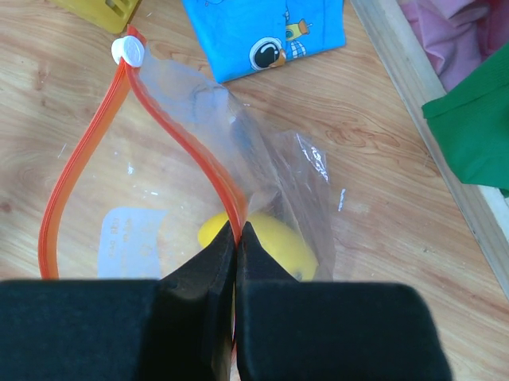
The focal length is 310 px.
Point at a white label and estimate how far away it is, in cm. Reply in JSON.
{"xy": [127, 242], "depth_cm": 37.8}
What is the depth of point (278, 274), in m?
0.08
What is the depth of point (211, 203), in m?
0.37
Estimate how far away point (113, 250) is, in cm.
38.0
